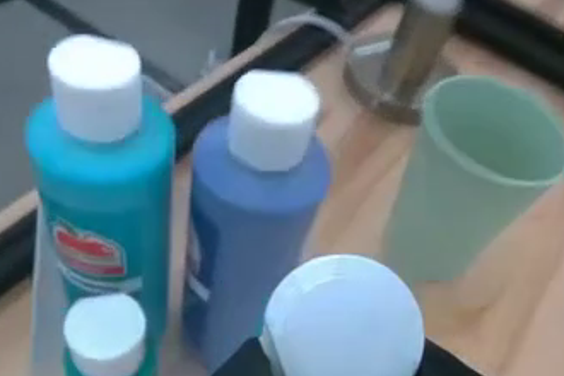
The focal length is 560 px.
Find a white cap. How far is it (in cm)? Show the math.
Position in the image: (93, 62)
Edges: (94, 36), (94, 141)
Span in pixels = 141 - 36 = 105 px
Real span: about 3.2 cm
Depth = focal length * real span / span in pixels = 560 * 3.2 / 105 = 17.1 cm
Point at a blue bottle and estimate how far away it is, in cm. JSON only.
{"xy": [260, 154], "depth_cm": 18.7}
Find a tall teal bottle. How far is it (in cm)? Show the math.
Position in the image: (101, 130)
Edges: (37, 183), (169, 189)
Span in pixels = sqrt((169 - 37)^2 + (189 - 183)^2) = 132 px
Real span: about 4.4 cm
Depth = focal length * real span / span in pixels = 560 * 4.4 / 132 = 18.7 cm
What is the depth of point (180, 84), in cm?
170.0
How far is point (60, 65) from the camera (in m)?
0.17
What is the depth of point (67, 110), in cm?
17.0
